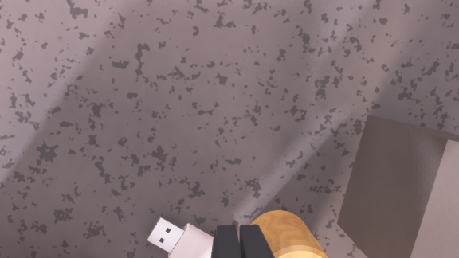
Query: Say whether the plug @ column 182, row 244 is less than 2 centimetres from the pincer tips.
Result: no
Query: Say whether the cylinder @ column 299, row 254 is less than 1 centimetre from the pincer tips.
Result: no
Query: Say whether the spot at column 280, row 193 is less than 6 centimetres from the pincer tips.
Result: yes
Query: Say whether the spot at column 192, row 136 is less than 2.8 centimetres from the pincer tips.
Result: no
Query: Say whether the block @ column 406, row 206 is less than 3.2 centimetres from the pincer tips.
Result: no
